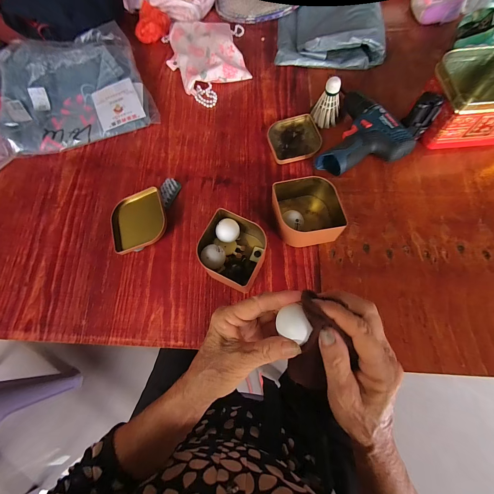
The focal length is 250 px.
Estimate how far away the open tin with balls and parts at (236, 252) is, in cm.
40.3
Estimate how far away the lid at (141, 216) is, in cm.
44.4
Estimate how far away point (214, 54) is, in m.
0.561
